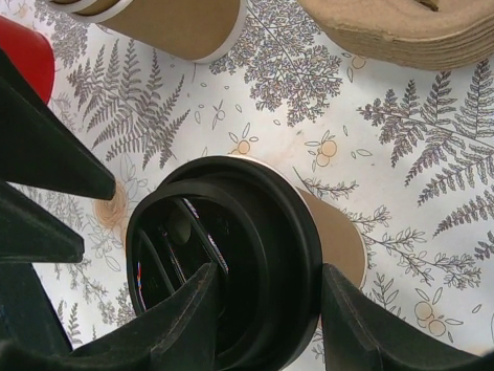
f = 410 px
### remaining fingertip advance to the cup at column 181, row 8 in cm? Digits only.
16

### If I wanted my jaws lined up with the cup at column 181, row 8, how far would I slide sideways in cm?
left by 5

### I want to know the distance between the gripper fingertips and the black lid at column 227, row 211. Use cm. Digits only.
3

